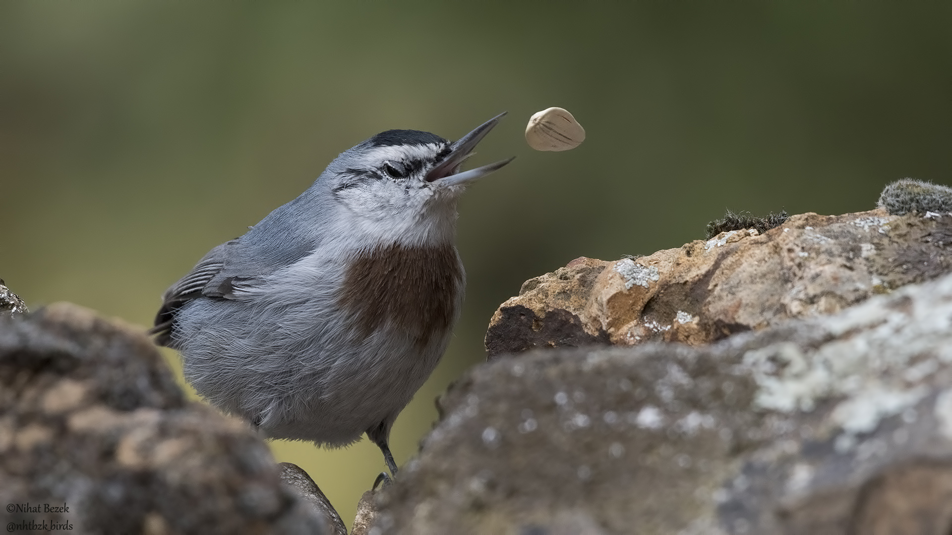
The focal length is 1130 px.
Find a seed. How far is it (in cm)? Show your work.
Pixel: (554, 131)
Endpoints: (525, 130), (584, 132)
Size in pixels = √((584 − 525)² + (132 − 130)²) = 59 px
Physical size ≈ 1.2 cm
Depth = focal length × physical size ÷ size in pixels = 1130 × 1.2 ÷ 59 = 23.0 cm
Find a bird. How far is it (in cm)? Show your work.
Pixel: (332, 295)
Endpoints: (224, 409), (504, 112)
Size in pixels = √((504 − 224)² + (409 − 112)²) = 408 px
Physical size ≈ 8.7 cm
Depth = focal length × physical size ÷ size in pixels = 1130 × 8.7 ÷ 408 = 24.1 cm
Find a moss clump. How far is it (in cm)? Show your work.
Pixel: (745, 223)
Endpoints: (707, 227), (789, 217)
Size in pixels = √((789 − 707)² + (227 − 217)²) = 83 px
Physical size ≈ 1.6 cm
Depth = focal length × physical size ÷ size in pixels = 1130 × 1.6 ÷ 83 = 21.8 cm
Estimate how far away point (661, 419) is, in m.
0.144
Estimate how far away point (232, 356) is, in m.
0.243
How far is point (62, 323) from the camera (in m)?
0.147
